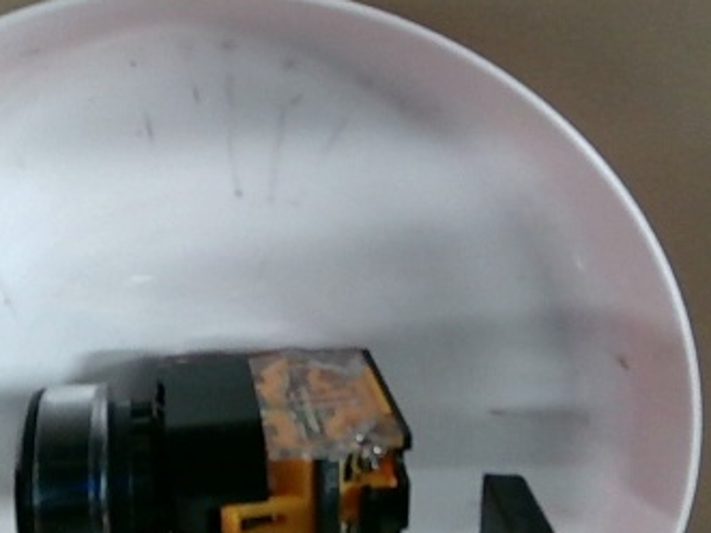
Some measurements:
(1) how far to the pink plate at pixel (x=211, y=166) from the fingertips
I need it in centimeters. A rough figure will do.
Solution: ~6 cm
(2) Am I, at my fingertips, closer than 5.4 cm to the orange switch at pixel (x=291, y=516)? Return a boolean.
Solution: true
